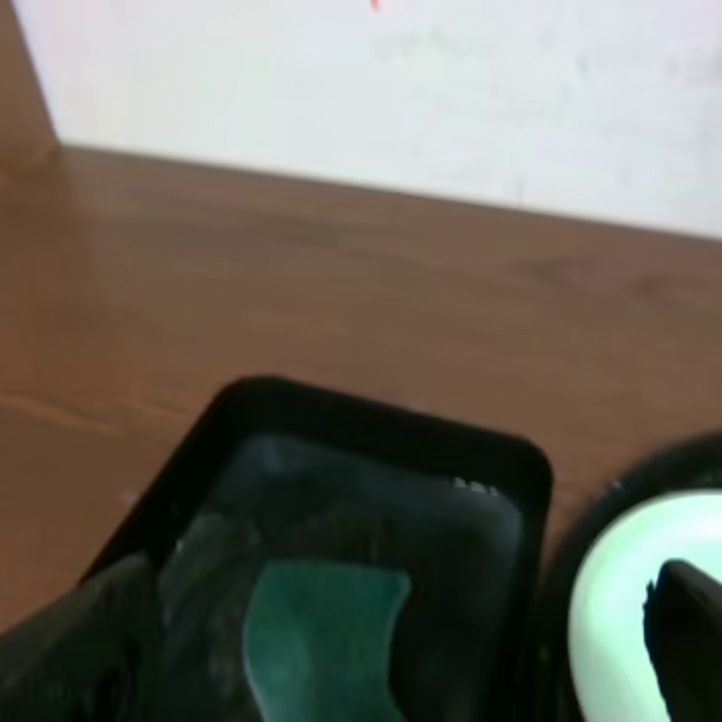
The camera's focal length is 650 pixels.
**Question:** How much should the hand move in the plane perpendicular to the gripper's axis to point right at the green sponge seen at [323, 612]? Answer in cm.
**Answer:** left 3.4 centimetres, down 14.5 centimetres

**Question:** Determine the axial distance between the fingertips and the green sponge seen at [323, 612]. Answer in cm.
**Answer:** 13.0 centimetres

